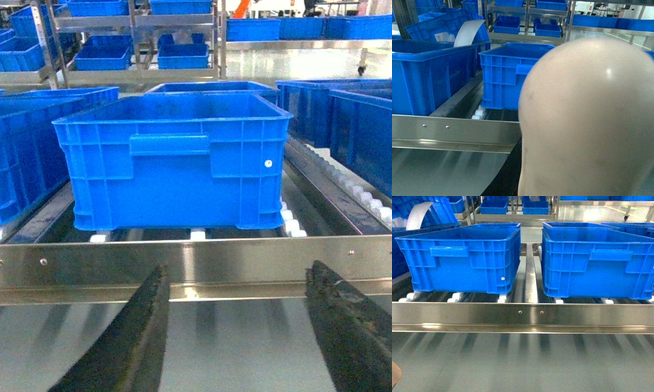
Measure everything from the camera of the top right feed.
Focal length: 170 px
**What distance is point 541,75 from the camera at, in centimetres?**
6.9 cm

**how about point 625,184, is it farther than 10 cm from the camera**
no

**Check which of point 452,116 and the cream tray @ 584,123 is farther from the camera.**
point 452,116

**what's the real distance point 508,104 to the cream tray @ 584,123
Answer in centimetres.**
43.8 cm

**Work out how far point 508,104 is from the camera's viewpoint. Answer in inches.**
19.3 in

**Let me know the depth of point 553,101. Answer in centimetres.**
6.2 cm

